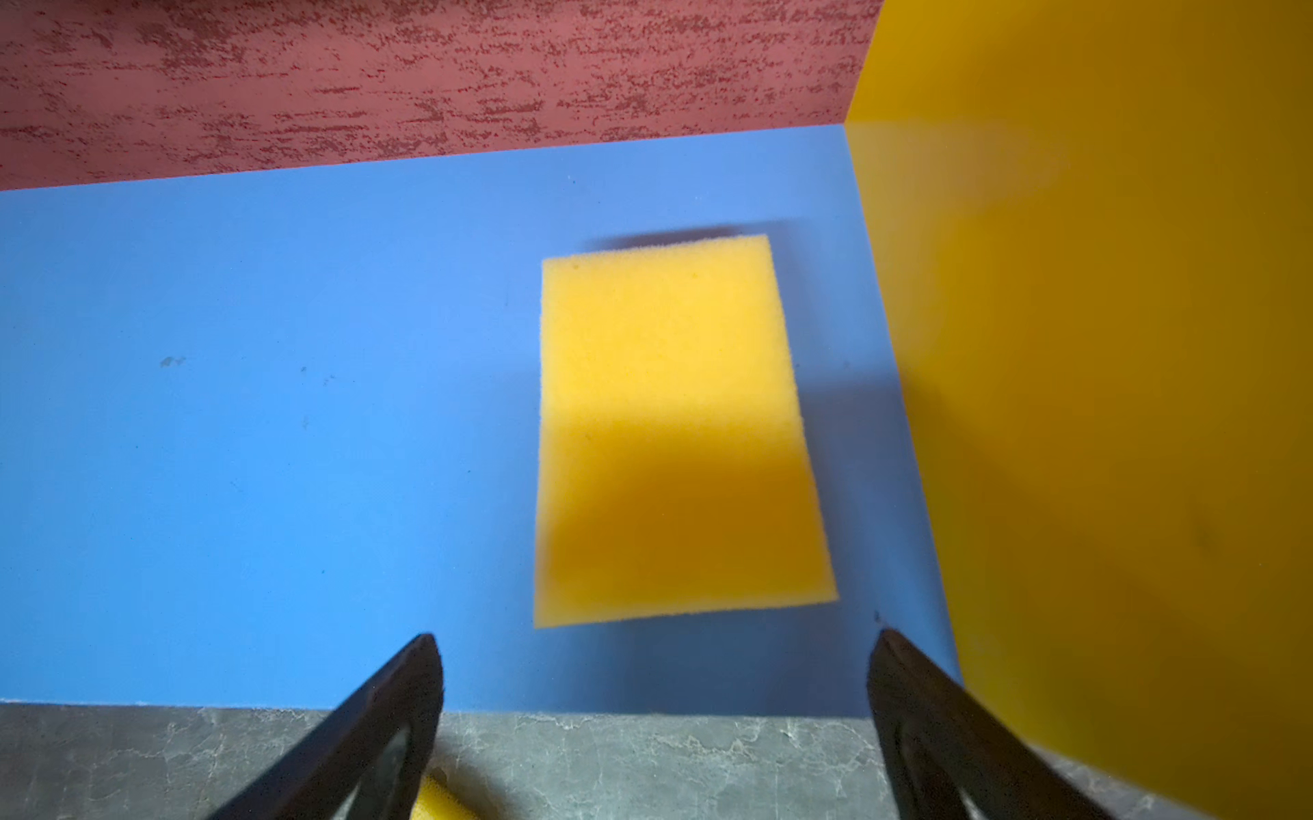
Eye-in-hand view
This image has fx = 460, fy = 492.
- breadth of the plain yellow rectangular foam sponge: 0.07 m.
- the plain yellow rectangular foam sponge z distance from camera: 0.12 m.
